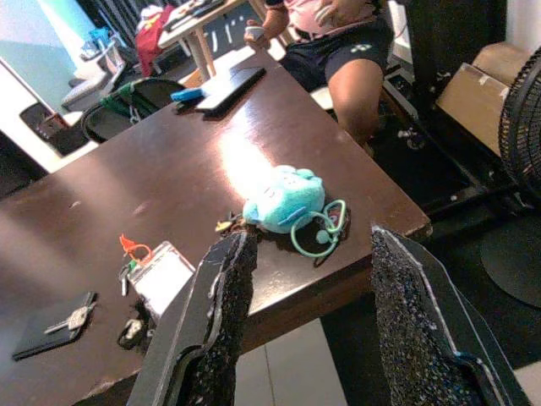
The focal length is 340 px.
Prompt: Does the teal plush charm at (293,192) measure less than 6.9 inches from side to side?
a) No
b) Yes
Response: b

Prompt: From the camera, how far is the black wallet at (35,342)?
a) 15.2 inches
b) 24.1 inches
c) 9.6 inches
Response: a

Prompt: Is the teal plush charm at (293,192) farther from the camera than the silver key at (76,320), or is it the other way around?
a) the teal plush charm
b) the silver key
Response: b

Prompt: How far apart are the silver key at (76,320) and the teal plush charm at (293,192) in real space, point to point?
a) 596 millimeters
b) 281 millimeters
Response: b

